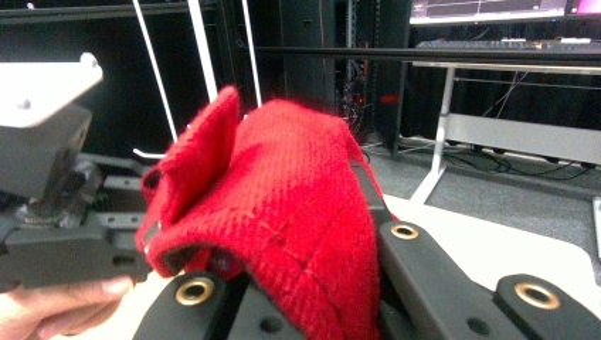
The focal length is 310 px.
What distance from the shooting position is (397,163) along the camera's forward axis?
6.579 ft

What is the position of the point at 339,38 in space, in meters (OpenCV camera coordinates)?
(0.271, -0.897, 2.109)

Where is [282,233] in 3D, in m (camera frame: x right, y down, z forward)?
(-0.003, 0.013, 0.061)

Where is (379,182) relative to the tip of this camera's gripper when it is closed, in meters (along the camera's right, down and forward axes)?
(0.459, 0.067, 1.708)

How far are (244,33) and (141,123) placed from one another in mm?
687

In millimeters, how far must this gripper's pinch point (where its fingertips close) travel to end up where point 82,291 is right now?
122

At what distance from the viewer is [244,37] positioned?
1.57 meters

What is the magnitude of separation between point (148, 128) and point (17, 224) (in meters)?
1.34

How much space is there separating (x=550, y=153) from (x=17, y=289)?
1.88 meters

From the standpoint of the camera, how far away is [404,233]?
7.5 centimetres

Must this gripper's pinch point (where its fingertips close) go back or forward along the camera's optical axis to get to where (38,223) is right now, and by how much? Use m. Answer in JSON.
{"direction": "forward", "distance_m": 0.022}

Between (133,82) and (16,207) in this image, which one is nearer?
(16,207)

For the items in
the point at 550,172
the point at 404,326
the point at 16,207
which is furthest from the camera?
the point at 550,172

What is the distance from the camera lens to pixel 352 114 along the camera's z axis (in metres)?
2.13

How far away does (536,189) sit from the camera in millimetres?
1656

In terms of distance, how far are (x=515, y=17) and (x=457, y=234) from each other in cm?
125.8

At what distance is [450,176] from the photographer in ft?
6.00

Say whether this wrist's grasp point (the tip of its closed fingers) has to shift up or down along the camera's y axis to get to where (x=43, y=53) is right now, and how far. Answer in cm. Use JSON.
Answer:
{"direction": "up", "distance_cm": 37.5}

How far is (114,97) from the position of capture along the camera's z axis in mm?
1186

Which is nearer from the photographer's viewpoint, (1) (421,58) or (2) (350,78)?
(1) (421,58)

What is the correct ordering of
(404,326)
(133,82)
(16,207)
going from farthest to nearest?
(133,82) → (16,207) → (404,326)

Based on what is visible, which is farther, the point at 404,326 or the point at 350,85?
the point at 350,85

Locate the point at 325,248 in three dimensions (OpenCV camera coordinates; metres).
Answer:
(0.005, 0.016, 0.064)

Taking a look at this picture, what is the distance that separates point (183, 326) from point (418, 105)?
7.663ft

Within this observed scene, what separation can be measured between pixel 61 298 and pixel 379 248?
6.03 inches

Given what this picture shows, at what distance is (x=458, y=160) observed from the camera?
199.0 cm

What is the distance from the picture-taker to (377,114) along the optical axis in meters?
2.15
